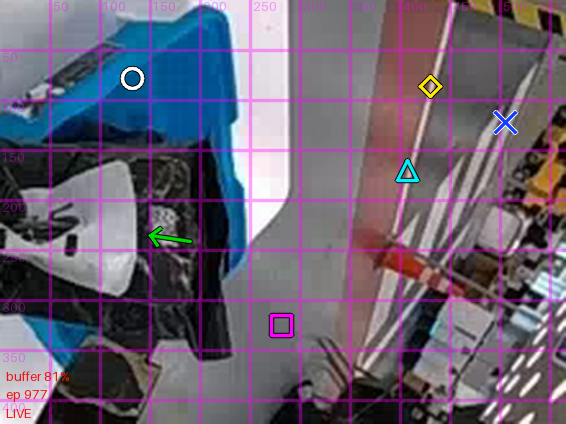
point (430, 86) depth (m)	3.85
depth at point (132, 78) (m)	0.46
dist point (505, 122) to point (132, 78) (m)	6.59
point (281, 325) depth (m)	3.81
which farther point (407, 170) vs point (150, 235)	point (407, 170)
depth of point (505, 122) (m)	6.50
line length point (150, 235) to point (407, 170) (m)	4.32
